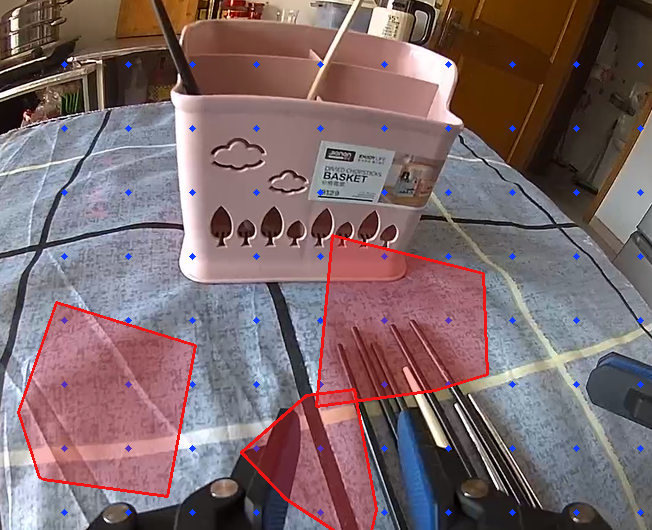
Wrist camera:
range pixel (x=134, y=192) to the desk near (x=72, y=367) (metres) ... 0.162
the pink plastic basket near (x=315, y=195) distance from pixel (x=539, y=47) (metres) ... 1.718
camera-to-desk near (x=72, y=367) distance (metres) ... 0.143
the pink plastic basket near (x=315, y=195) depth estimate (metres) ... 0.189
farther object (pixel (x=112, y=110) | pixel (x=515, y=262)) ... pixel (x=112, y=110)
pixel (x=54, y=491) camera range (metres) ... 0.099
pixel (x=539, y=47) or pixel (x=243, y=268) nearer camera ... pixel (x=243, y=268)
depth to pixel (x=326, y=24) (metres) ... 1.182
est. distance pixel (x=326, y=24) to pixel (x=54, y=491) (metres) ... 1.486
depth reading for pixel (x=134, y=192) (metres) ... 0.261
